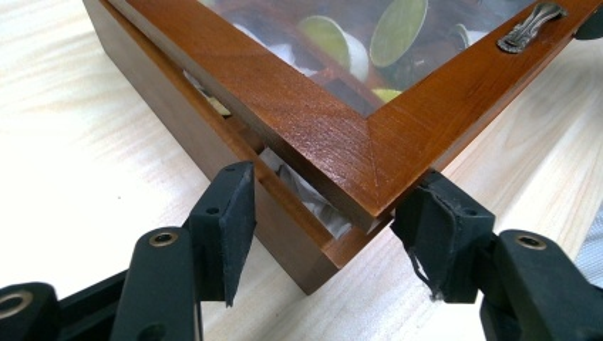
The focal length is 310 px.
Prompt: How do point column 474, row 324 and point column 333, row 260 compare, which is closer to the camera?
Response: point column 333, row 260

Prompt: How do point column 350, row 98 and point column 252, row 198 compare, which is closer to the camera?
Response: point column 252, row 198

Prompt: How do point column 86, row 57 and point column 297, row 134 compare, which is closer to the camera?
Response: point column 297, row 134

Prompt: What's the 3D distance point column 350, row 98 to point column 86, row 57?
Response: approximately 171 millimetres

Prompt: camera to point column 366, row 206 distance pls
Response: approximately 70 millimetres

